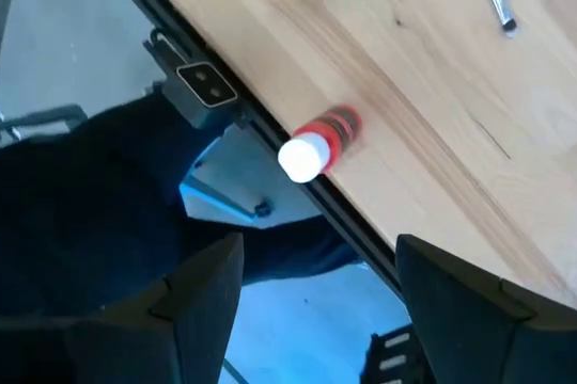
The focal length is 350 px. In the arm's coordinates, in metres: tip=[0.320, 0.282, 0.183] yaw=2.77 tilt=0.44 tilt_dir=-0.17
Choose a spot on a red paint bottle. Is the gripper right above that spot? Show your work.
Red paint bottle: pixel (314, 144)
Going straight down, the gripper lands at: (410, 116)
Gap right in the picture ≈ -0.041 m
Gap up in the picture ≈ -0.001 m
Picture right, in the arm's axes = (cos(yaw), sin(yaw)) = (cos(2.77), sin(2.77)) = (-0.932, 0.363)
Picture up, in the arm's axes = (-sin(yaw), cos(yaw)) = (-0.363, -0.932)
Move = gap right · picture right + gap up · picture up = -0.041 · (-0.932, 0.363) + (-0.001) · (-0.363, -0.932) = (0.039, -0.014) m
Target = tip + move = (0.320, 0.282) + (0.039, -0.014) = (0.359, 0.268) m
Length of the move = √(0.039² + (-0.014)²) = 0.041 m
Lined up (within 0.02 m)? 0.041 ≥ 0.02, so no
